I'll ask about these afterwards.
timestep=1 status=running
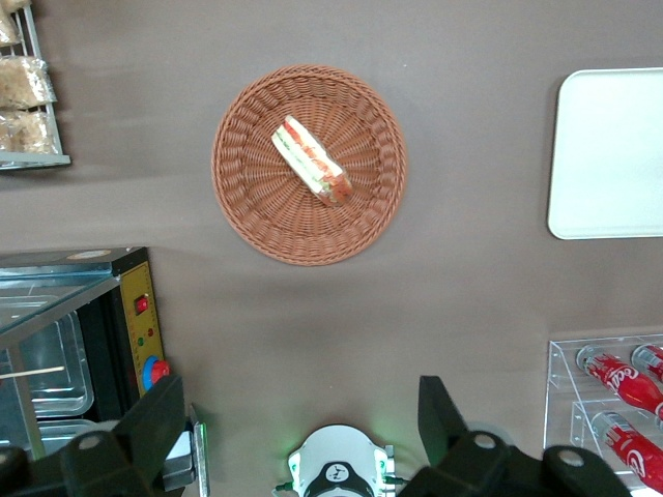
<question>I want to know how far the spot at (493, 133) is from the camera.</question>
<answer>~641 mm.</answer>
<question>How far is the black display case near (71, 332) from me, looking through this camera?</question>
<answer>~598 mm.</answer>
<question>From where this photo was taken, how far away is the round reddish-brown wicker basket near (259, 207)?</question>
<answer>~654 mm.</answer>
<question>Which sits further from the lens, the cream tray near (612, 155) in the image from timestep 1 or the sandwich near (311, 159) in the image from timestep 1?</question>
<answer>The cream tray.</answer>
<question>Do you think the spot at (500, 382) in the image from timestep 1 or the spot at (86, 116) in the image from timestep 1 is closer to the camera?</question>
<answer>The spot at (86, 116) in the image from timestep 1.</answer>
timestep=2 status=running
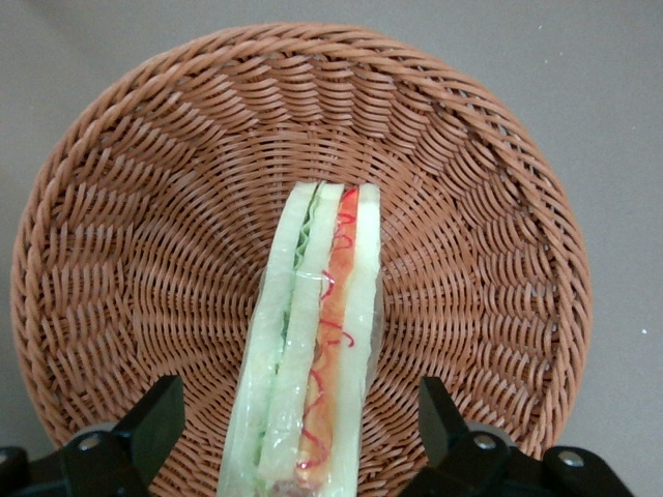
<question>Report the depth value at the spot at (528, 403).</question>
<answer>~208 mm.</answer>
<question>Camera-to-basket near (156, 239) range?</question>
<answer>~241 mm.</answer>
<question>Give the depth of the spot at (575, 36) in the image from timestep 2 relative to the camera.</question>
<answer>~227 mm.</answer>
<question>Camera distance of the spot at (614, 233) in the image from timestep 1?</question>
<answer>~673 mm.</answer>
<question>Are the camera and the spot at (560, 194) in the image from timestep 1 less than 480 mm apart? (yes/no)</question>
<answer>No.</answer>
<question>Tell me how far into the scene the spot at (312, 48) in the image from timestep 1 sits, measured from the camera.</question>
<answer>~614 mm.</answer>
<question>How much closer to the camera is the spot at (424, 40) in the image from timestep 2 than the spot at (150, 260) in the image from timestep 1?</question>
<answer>456 mm.</answer>
